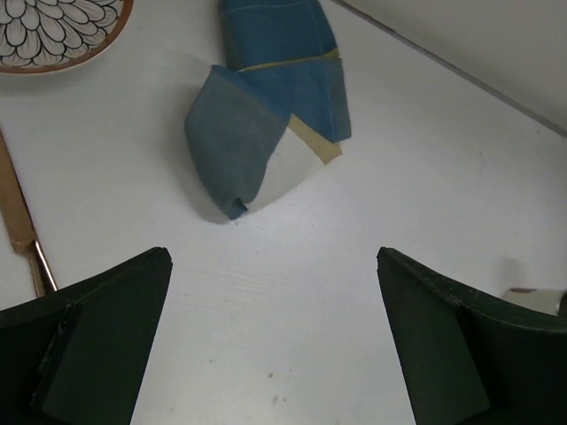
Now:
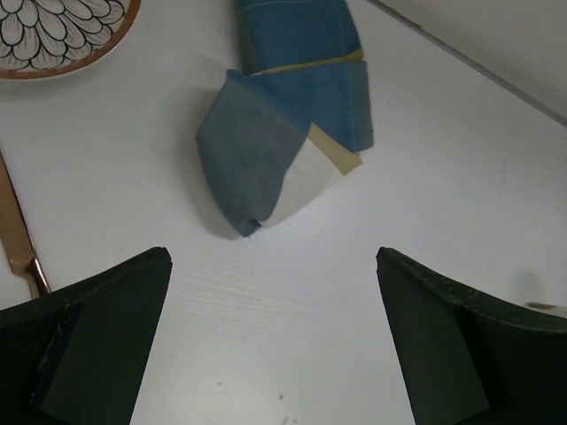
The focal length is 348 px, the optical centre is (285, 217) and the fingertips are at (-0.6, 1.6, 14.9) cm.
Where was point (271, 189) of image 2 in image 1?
[255, 173]
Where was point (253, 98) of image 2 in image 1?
[236, 90]
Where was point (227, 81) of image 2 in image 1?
[211, 75]
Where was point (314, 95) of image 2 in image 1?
[294, 89]
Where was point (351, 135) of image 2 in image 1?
[330, 126]
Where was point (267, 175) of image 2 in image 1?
[250, 161]
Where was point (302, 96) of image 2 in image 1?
[282, 89]
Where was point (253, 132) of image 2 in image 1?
[237, 120]
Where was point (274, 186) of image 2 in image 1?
[257, 171]
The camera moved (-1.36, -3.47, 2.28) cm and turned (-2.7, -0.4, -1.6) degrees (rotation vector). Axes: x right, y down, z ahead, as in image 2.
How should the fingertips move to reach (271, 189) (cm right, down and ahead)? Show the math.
Match in image 1: (255, 173)
Lens distortion: small
With the camera's turn undone = (255, 173) rotated by (2.7, 0.4, 1.6) degrees = (259, 155)
Shift in y = 155 - 189 = -34 px
Pixels from centre = 155 - 217 = -62 px
Depth = (focal length * move down - pixels from centre * move ahead) / shift = (348 * (-3.47) - (-62) * 2.28) / (-34) = (-1207.56 - (-141.36)) / (-34) = -1066.2 / (-34) = 31.4 cm
Right of the camera = (x - centre x) * depth / focal length = (271 - 285) * 31.4 / 348 = -1.3 cm
Down from the camera = (y - centre y) * depth / focal length = (189 - 217) * 31.4 / 348 = -2.5 cm
From the fingertips = (right, down, depth) - fingertips = (-1.3, -2.5, 31.4) - (-0.6, 1.6, 14.9) = (-0.7, -4.1, 16.5) cm
If I closed now, would that point be between the fingertips? no
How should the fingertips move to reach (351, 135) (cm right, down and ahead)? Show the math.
Match in image 1: (330, 126)
Lens distortion: small
With the camera's turn undone = (330, 126) rotated by (2.7, 0.4, 1.6) degrees = (336, 110)
Shift in y = 110 - 135 = -25 px
Pixels from centre = 110 - 217 = -107 px
Depth = (focal length * move down - pixels from centre * move ahead) / shift = (348 * (-3.47) - (-107) * 2.28) / (-25) = (-1207.56 - (-243.96)) / (-25) = -963.6 / (-25) = 38.5 cm
Right of the camera = (x - centre x) * depth / focal length = (351 - 285) * 38.5 / 348 = 7.3 cm
Down from the camera = (y - centre y) * depth / focal length = (135 - 217) * 38.5 / 348 = -9.1 cm
From the fingertips = (right, down, depth) - fingertips = (7.3, -9.1, 38.5) - (-0.6, 1.6, 14.9) = (7.9, -10.7, 23.6) cm
If I closed now, would that point be between the fingertips? no
